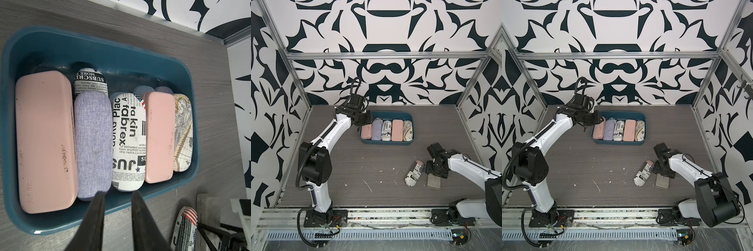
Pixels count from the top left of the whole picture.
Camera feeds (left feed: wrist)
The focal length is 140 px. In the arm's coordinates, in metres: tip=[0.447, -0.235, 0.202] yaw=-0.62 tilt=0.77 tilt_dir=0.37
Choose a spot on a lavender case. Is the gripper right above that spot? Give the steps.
Lavender case: pixel (93, 143)
Spot straight below the gripper: (77, 172)
Gap right in the image ≈ 0.022 m
Gap up in the image ≈ 0.036 m
Image right, in the arm's axes = (cos(yaw), sin(yaw)) = (cos(-0.62), sin(-0.62)) = (0.814, -0.581)
Image up, in the arm's axes = (-sin(yaw), cos(yaw)) = (0.581, 0.814)
Move = gap right * image right + gap up * image up = 0.022 * (0.814, -0.581) + 0.036 * (0.581, 0.814) = (0.039, 0.017) m
Goal = tip + move = (0.447, -0.235) + (0.039, 0.017) = (0.486, -0.218) m
Distance to move = sqrt(0.039^2 + 0.017^2) = 0.043 m
Lined up (within 0.02 m)? 0.043 >= 0.02, so no
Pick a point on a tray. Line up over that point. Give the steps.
Tray: pixel (127, 62)
Spot straight below the gripper: (77, 172)
Gap right in the image ≈ 0.099 m
Gap up in the image ≈ 0.188 m
Image right, in the arm's axes = (cos(yaw), sin(yaw)) = (cos(-0.62), sin(-0.62)) = (0.814, -0.581)
Image up, in the arm's axes = (-sin(yaw), cos(yaw)) = (0.581, 0.814)
Move = gap right * image right + gap up * image up = 0.099 * (0.814, -0.581) + 0.188 * (0.581, 0.814) = (0.190, 0.096) m
Goal = tip + move = (0.447, -0.235) + (0.190, 0.096) = (0.637, -0.139) m
Distance to move = sqrt(0.190^2 + 0.096^2) = 0.213 m
Already lined up (within 0.02 m)? 0.213 >= 0.02, so no
